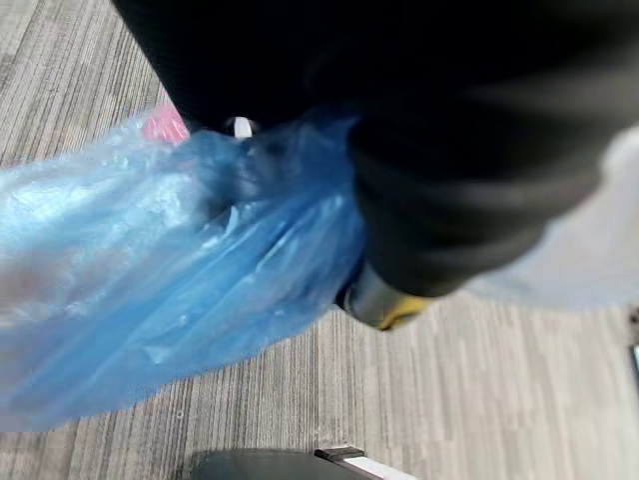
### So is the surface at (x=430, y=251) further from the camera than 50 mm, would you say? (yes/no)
yes

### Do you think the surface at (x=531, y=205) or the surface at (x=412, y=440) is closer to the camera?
The surface at (x=531, y=205) is closer.

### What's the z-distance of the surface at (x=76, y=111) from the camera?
Maybe 523 mm.

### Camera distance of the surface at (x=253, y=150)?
The depth is 90 mm.

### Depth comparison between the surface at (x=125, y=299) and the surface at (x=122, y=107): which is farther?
The surface at (x=122, y=107) is deeper.

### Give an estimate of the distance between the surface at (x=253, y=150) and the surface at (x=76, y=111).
Just about 625 mm.

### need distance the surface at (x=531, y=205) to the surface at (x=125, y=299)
Straight line: 97 mm.

